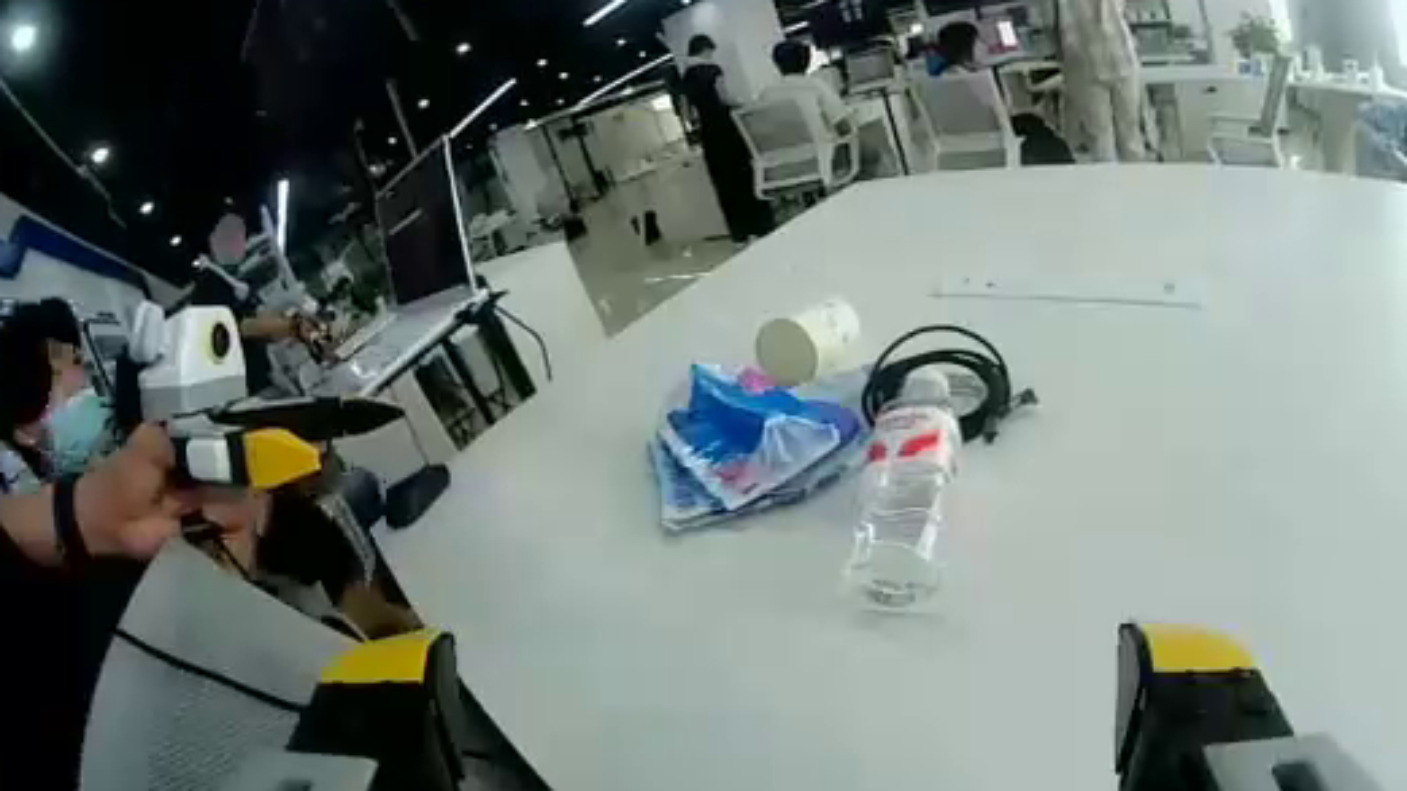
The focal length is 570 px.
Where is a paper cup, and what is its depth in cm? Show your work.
Location: (803, 346)
Opposite edges: (760, 360), (857, 327)
Size in the image = √((857 - 760)² + (360 - 327)²) = 102 px
Real size ≈ 9.2 cm
Distance from the camera = focal length × real size / size in the image = 570 × 9.2 / 102 = 51.4 cm
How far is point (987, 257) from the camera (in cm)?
65.3
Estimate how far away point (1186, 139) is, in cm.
204.9
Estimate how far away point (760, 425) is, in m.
0.390
